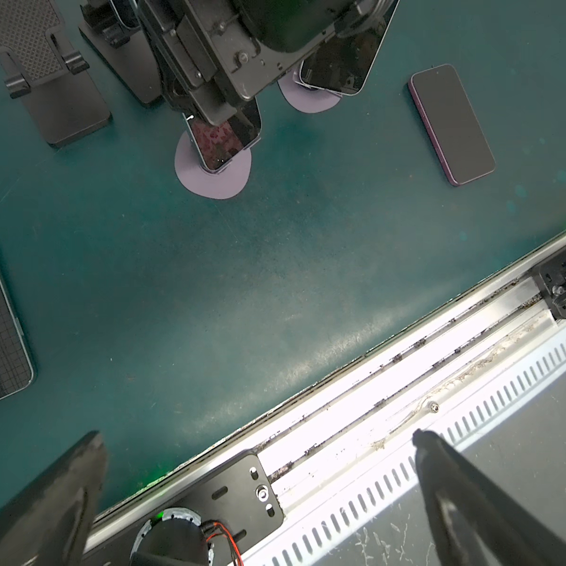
the dark phone at x=219, y=142 separation from fingertips - 9.8 inches
